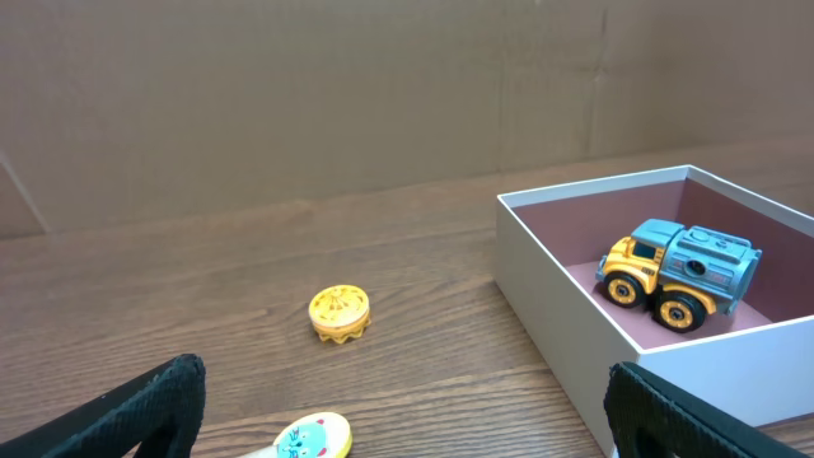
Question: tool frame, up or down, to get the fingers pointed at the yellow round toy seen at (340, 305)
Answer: down

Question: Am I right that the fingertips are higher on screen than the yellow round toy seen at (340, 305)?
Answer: no

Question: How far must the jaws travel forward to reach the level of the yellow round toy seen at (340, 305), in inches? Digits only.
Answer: 8.4

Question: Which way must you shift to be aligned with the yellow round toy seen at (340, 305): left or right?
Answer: left

